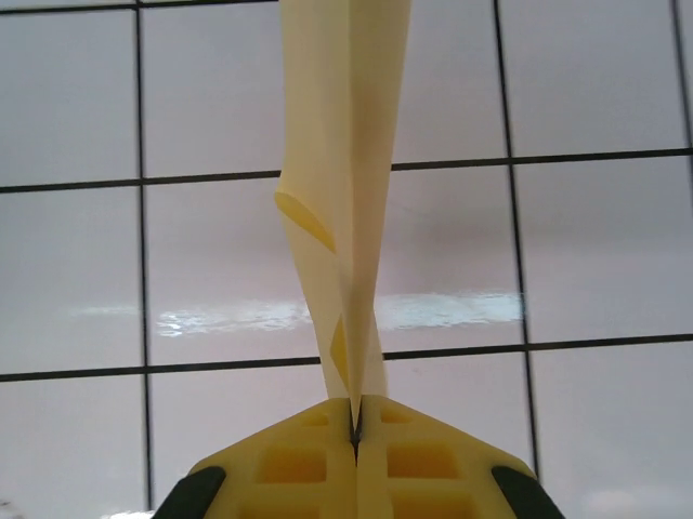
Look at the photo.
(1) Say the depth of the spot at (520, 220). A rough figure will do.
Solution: 9 in
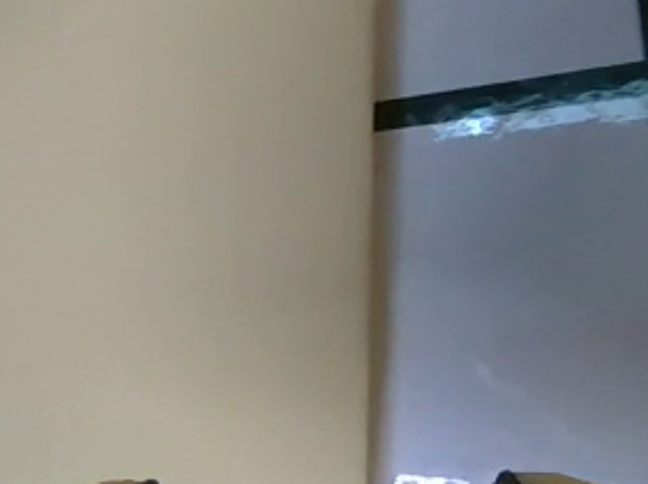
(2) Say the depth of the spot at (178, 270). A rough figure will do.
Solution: 6 in
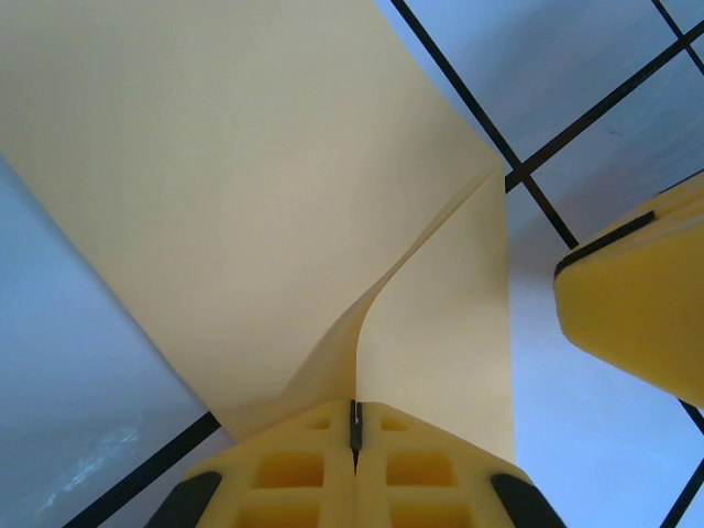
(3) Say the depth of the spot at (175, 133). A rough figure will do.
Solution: 4 in
